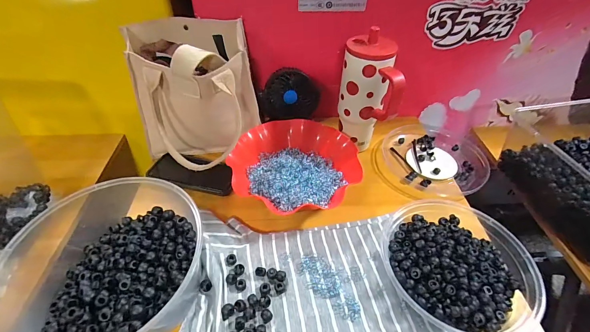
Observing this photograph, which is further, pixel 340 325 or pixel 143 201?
pixel 143 201

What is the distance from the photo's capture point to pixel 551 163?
55.2 centimetres

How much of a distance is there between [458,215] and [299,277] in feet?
0.91

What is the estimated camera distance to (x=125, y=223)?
1.444ft

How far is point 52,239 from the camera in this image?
0.50 metres

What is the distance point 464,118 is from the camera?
73.3 centimetres

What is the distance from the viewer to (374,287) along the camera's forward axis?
1.365 ft

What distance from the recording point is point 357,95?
1.723 ft

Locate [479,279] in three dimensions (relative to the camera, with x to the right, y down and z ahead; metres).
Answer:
(0.246, 0.151, 0.394)

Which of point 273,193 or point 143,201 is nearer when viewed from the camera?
point 273,193

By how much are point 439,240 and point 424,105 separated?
16.10 inches

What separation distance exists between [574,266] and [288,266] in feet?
1.61

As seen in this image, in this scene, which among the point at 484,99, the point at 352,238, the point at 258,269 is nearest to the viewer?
the point at 258,269

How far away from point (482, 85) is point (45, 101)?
106.5 centimetres

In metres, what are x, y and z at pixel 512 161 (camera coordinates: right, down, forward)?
(0.440, -0.008, 0.597)

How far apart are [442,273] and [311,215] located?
0.21 m

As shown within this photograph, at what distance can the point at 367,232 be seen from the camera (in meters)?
0.48

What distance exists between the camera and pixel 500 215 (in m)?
1.11

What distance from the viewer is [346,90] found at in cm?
53.6

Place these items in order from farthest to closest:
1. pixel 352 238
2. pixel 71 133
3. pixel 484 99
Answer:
pixel 71 133, pixel 484 99, pixel 352 238

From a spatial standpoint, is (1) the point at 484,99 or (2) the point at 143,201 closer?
(2) the point at 143,201

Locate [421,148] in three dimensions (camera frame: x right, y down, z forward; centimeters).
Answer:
(26.8, -3.7, 62.8)

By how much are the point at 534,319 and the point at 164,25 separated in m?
0.73
